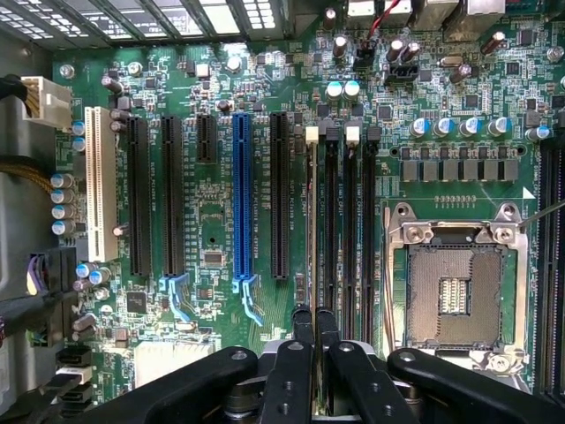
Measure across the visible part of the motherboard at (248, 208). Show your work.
Actual span ~ 26.8 cm
Edge pixels: (58, 214), (539, 199)
Span in pixels = sqrt((539 - 58)**2 + (214 - 199)**2) = 481 px
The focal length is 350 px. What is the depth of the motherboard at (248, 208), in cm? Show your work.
Distance from the camera = focal length * actual span / span in pixels = 350 * 26.8 / 481 = 19.5 cm
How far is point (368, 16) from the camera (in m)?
0.174
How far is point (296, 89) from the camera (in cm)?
19.3
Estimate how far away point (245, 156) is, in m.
0.191
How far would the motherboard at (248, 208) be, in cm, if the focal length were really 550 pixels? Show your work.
Distance from the camera = focal length * actual span / span in pixels = 550 * 26.8 / 481 = 30.6 cm
